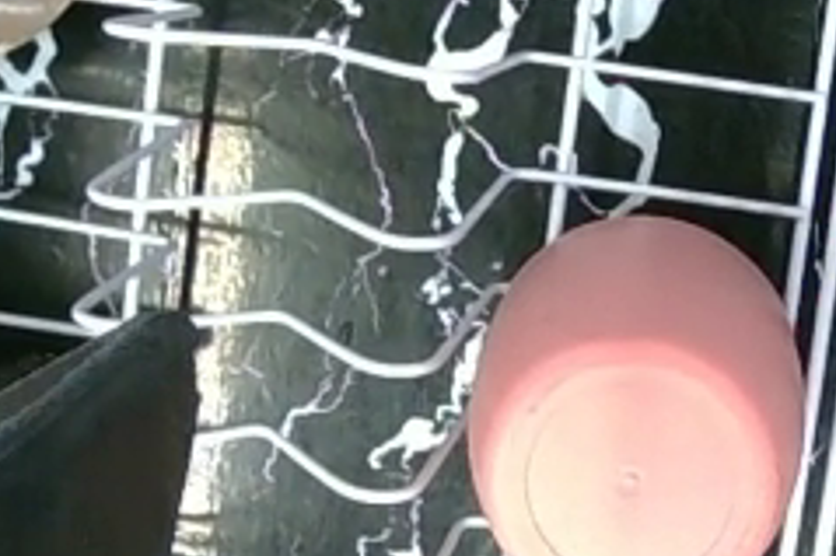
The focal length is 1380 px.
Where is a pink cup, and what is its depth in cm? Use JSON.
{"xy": [634, 414], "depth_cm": 24.0}
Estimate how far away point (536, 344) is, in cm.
25.2
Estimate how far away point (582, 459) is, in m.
0.241
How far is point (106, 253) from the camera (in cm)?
38.1
